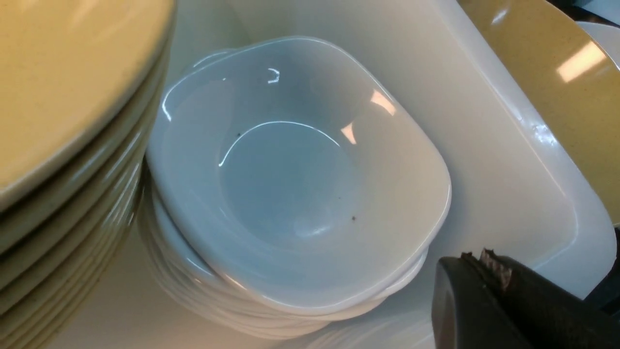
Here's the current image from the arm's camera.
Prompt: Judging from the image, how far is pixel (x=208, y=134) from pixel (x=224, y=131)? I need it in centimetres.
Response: Around 1.0 centimetres.

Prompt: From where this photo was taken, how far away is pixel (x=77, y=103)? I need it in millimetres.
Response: Around 79 millimetres.

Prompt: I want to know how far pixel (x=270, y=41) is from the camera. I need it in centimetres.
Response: Around 21.2 centimetres.

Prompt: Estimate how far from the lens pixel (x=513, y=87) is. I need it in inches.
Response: Around 7.7 inches.

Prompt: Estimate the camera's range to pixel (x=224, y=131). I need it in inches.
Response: Around 7.9 inches.

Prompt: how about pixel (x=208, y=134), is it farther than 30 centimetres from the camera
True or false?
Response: False.

